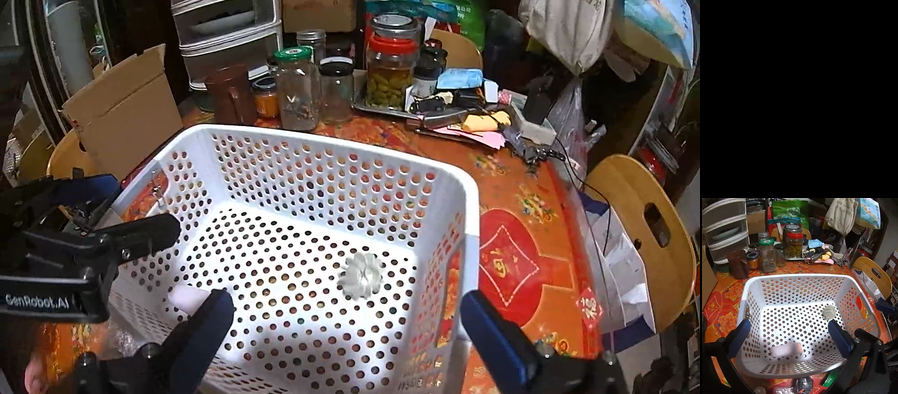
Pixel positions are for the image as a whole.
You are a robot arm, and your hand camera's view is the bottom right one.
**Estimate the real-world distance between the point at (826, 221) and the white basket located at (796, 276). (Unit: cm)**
Approx. 68.2 cm.

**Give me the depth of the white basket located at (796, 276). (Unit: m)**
Approx. 0.229 m.

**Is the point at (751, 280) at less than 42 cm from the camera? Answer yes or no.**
Yes.

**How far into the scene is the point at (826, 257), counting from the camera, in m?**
Approx. 0.503 m.

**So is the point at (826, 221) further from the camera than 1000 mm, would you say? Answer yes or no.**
No.

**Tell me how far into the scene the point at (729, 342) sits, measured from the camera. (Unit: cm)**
Approx. 5.7 cm.

